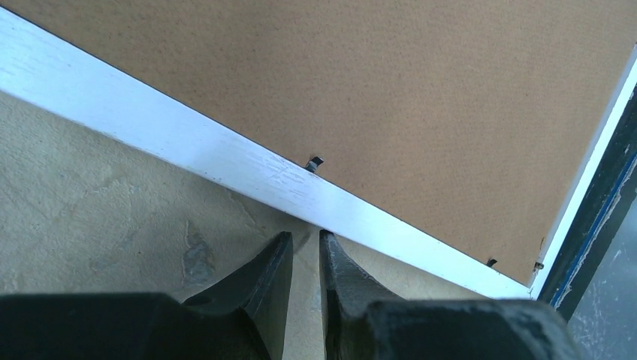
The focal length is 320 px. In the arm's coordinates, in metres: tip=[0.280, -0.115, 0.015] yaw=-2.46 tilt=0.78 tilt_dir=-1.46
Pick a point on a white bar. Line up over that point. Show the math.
White bar: at (620, 97)
Spot straight below the gripper: (300, 232)
Gap right in the image: about 0.268 m
Gap up in the image: about 0.071 m
Image right, in the arm's axes = (cos(yaw), sin(yaw)) = (cos(-2.46), sin(-2.46)) = (-0.777, -0.630)
Image up, in the arm's axes = (-sin(yaw), cos(yaw)) = (0.630, -0.777)
Move = gap right * image right + gap up * image up = 0.268 * (-0.777, -0.630) + 0.071 * (0.630, -0.777) = (-0.164, -0.224) m
Goal = tip + move = (0.280, -0.115) + (-0.164, -0.224) = (0.116, -0.339) m
Distance to move = sqrt((-0.164)^2 + (-0.224)^2) = 0.278 m
Already lined up (within 0.02 m)? 0.278 >= 0.02, so no
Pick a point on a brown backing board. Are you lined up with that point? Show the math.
Brown backing board: at (443, 95)
Spot straight below the gripper: (300, 232)
Gap right in the image: about 0.075 m
Gap up in the image: about 0.065 m
Image right, in the arm's axes = (cos(yaw), sin(yaw)) = (cos(-2.46), sin(-2.46)) = (-0.777, -0.630)
Image up, in the arm's axes = (-sin(yaw), cos(yaw)) = (0.630, -0.777)
Move = gap right * image right + gap up * image up = 0.075 * (-0.777, -0.630) + 0.065 * (0.630, -0.777) = (-0.017, -0.098) m
Goal = tip + move = (0.280, -0.115) + (-0.017, -0.098) = (0.263, -0.213) m
Distance to move = sqrt((-0.017)^2 + (-0.098)^2) = 0.099 m
Lined up (within 0.02 m)? 0.099 >= 0.02, so no
